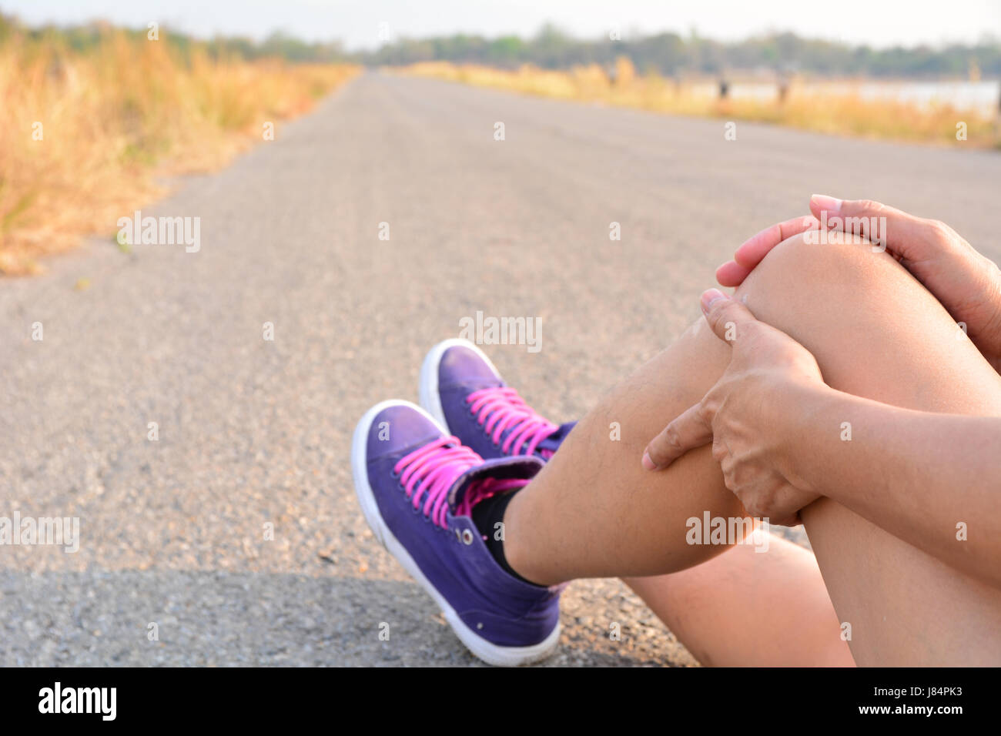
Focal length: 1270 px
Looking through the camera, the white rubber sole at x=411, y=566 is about 39.3 inches away.
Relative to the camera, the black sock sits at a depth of 37.1 inches.
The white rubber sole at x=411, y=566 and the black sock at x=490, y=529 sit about 3.5 inches from each other.
